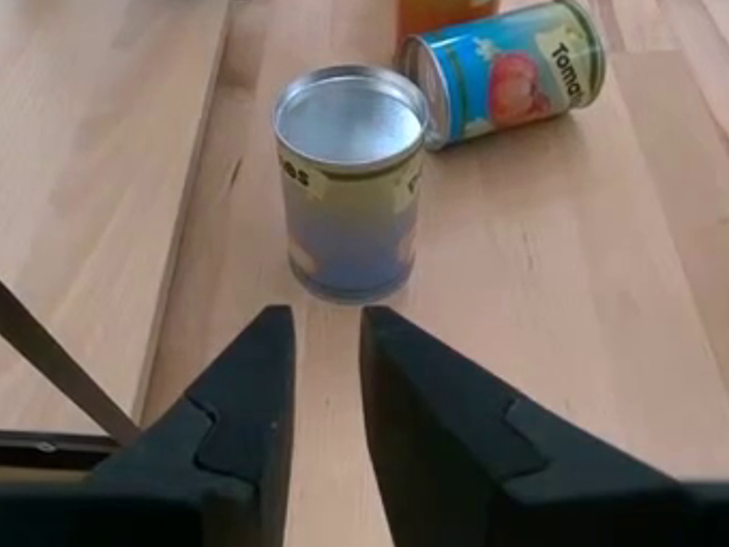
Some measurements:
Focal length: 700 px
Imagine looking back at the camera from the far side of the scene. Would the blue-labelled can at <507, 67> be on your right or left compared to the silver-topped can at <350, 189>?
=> Left
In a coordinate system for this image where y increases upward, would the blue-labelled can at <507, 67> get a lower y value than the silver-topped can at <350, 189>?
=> No
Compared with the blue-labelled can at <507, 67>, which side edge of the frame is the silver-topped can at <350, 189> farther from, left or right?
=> Right
